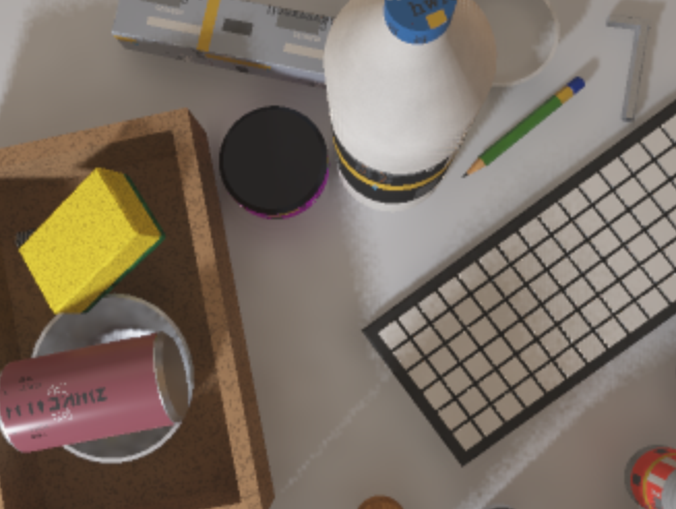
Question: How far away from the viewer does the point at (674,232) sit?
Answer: About 623 millimetres.

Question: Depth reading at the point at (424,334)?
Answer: About 620 millimetres.

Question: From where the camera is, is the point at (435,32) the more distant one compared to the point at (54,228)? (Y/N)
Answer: N.

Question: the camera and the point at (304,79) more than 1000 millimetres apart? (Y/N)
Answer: N.

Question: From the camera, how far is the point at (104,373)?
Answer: About 528 millimetres.

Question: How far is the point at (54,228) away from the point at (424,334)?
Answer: About 288 millimetres.

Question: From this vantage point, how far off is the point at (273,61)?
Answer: About 622 millimetres.

